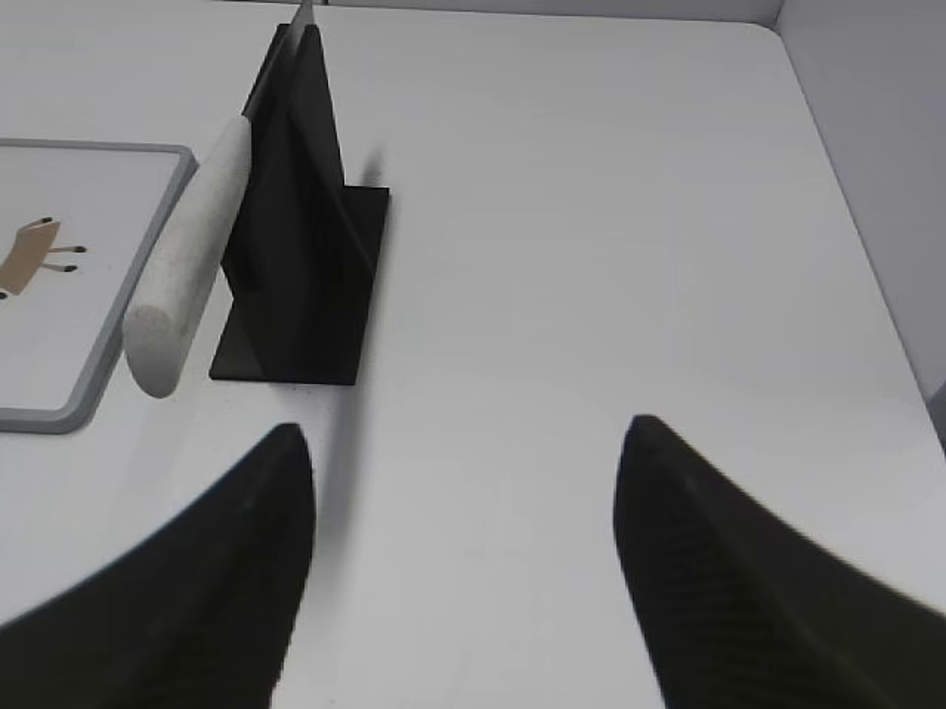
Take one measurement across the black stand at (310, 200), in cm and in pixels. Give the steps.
Actual size ~ 17.0 cm
Edge pixels: (281, 382), (328, 90)
Size in pixels = sqrt((328 - 281)**2 + (382 - 90)**2) = 296 px
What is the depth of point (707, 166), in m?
0.497
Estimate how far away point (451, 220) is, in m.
0.462
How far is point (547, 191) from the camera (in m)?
0.479
